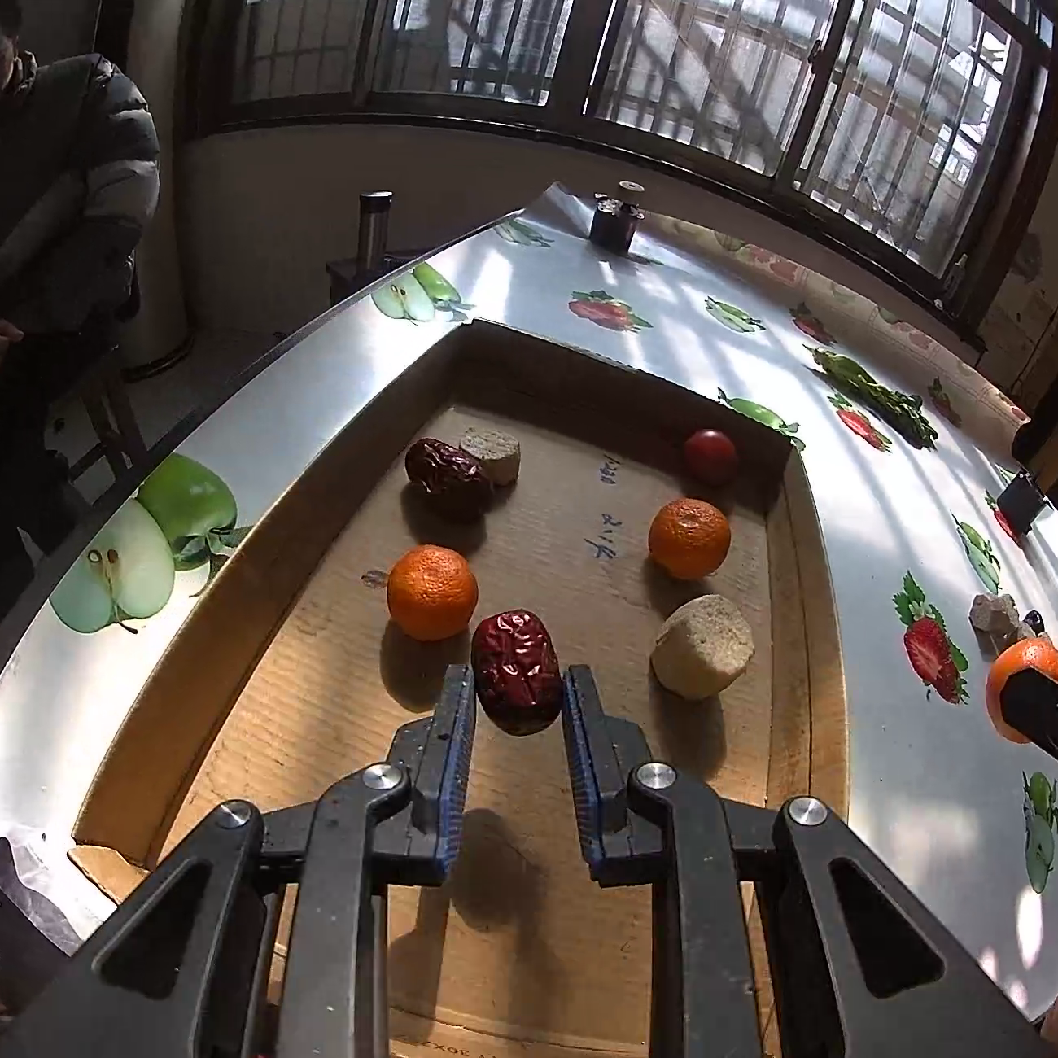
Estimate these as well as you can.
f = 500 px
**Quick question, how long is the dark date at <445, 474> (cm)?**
around 4 centimetres

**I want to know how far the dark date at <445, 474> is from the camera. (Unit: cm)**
19 centimetres from the camera.

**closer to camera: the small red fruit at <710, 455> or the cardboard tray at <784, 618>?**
Closer: the cardboard tray

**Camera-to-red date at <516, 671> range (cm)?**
Estimated at 12 centimetres.

